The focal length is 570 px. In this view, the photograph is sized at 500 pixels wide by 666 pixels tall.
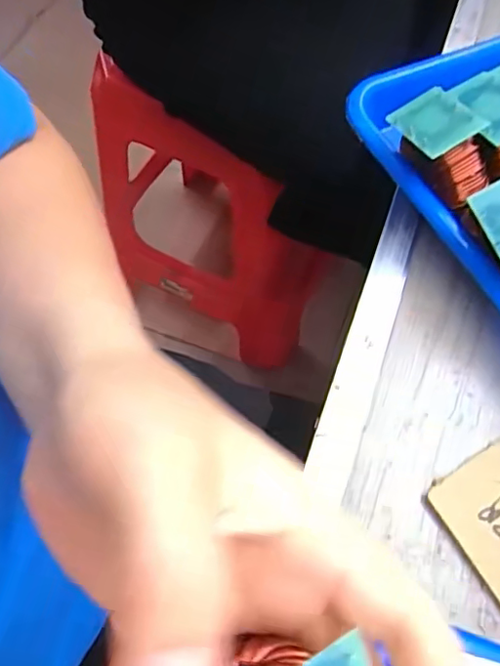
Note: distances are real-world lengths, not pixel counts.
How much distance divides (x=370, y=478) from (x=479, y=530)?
1.97 inches

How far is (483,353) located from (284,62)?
1.699 ft

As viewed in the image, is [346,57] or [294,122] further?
[294,122]

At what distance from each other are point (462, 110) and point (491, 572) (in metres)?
0.211

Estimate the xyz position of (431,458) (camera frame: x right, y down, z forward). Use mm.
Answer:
(82, 57, 255)

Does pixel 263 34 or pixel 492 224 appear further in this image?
pixel 263 34

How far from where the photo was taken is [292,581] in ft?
0.449

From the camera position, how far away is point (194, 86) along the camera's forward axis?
749 millimetres

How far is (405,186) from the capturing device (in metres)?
0.303

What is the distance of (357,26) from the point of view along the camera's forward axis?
68.2 centimetres

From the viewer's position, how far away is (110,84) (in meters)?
0.720

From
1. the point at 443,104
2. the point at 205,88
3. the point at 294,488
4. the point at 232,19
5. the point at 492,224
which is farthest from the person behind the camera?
the point at 205,88

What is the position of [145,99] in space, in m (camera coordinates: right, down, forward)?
(-0.126, -0.282, 0.711)

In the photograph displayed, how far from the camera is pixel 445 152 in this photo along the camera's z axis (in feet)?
0.876

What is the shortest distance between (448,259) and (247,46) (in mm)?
479

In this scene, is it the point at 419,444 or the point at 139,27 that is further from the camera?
the point at 139,27

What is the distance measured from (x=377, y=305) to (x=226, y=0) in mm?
488

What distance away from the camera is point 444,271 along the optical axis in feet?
1.017

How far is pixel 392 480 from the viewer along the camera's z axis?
24.7cm

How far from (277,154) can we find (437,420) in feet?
1.994

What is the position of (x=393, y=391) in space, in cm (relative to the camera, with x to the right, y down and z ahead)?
(6.9, 2.8, 27.3)

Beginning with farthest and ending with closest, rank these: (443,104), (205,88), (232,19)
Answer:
(205,88) → (232,19) → (443,104)

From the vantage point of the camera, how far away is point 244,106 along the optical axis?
761mm
